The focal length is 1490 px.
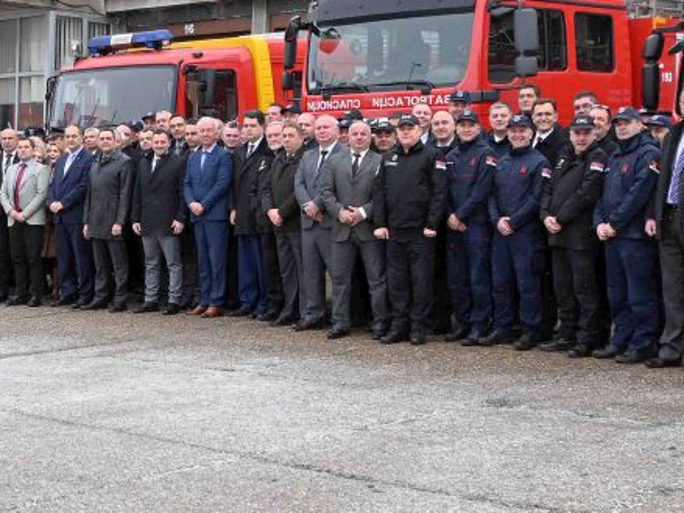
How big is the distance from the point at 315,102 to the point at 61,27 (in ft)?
55.2

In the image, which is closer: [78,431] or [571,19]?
[78,431]

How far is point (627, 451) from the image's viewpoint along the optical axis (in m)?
7.97

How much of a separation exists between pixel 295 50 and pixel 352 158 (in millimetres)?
2674

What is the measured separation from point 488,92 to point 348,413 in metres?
5.56

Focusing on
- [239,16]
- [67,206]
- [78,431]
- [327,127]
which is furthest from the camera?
[239,16]

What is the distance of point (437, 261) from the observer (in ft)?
41.9

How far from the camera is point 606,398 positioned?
382 inches

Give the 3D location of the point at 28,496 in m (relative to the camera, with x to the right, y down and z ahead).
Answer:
(-1.46, 1.12, 6.84)

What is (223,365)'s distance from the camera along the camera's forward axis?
11.2 meters

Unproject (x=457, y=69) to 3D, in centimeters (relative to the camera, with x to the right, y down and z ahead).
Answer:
(106, -174, 1406)

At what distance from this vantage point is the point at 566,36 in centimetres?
1447

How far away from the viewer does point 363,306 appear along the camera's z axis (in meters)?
14.3

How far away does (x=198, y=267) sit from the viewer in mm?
14892

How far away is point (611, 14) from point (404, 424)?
7.37 meters

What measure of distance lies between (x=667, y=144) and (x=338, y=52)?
4531mm

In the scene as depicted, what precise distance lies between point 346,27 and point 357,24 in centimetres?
12

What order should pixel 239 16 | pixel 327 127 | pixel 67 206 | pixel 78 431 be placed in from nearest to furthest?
pixel 78 431, pixel 327 127, pixel 67 206, pixel 239 16

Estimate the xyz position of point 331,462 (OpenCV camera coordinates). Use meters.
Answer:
(-0.06, 1.05, 7.65)

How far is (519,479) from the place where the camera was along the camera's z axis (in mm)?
7267

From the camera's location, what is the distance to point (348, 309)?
1315 centimetres

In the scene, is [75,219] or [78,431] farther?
[75,219]

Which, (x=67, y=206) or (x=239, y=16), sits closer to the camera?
(x=67, y=206)
